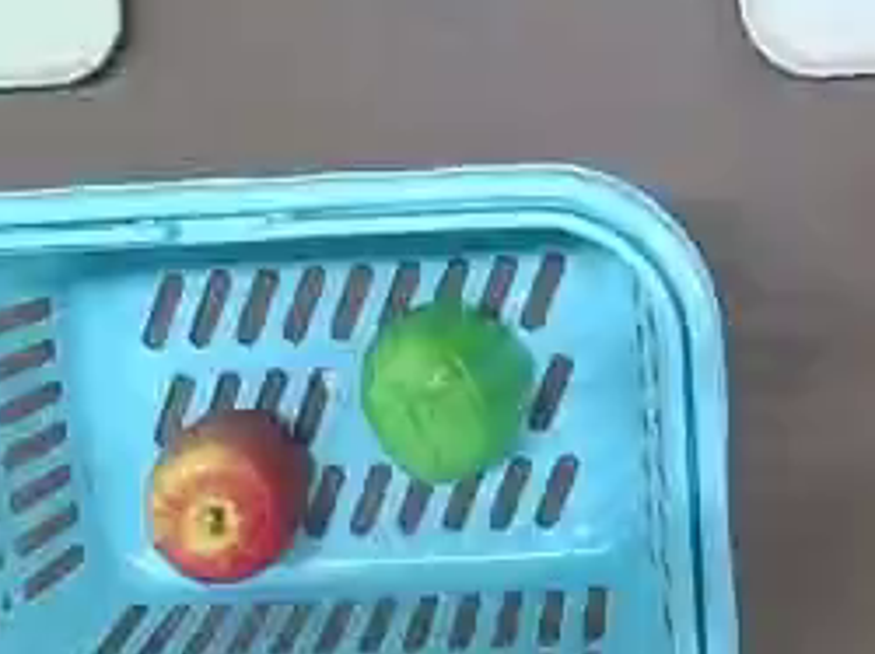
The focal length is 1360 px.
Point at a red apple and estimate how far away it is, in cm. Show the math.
Location: (225, 498)
Edge pixels: (227, 414), (227, 582)
Apparent span = 582 - 414 = 168 px
Actual span ≈ 7.2 cm
Depth = focal length · actual span / apparent span = 1360 · 7.2 / 168 = 58.3 cm
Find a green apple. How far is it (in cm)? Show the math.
Location: (446, 393)
Edge pixels: (410, 308), (489, 468)
Apparent span = √((489 - 410)² + (468 - 308)²) = 178 px
Actual span ≈ 7.5 cm
Depth = focal length · actual span / apparent span = 1360 · 7.5 / 178 = 57.3 cm
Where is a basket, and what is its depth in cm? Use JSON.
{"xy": [687, 477], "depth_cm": 44.6}
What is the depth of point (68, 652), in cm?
57.2
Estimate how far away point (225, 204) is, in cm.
43.2
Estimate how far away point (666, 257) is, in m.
0.431
